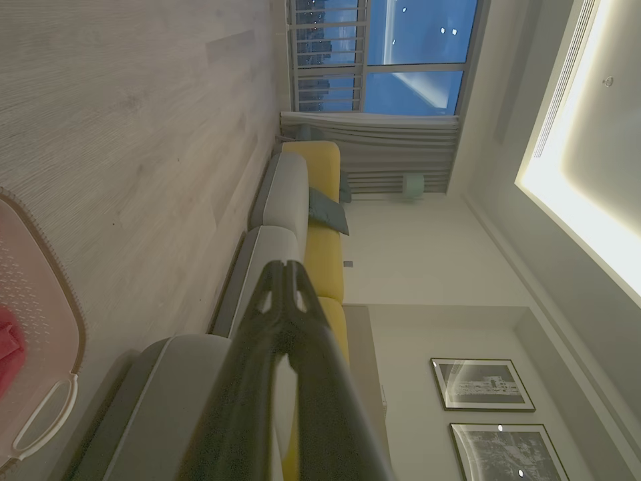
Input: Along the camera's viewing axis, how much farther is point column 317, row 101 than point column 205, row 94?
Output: approximately 2.82 meters
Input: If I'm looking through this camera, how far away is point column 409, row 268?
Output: approximately 3.34 meters
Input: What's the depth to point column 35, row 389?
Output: approximately 0.40 meters
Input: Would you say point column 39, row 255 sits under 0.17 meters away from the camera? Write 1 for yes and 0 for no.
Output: 0
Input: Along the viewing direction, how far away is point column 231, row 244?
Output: approximately 1.81 meters
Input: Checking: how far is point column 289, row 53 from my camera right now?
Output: approximately 3.68 meters
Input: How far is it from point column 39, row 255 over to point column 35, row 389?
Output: approximately 0.19 meters
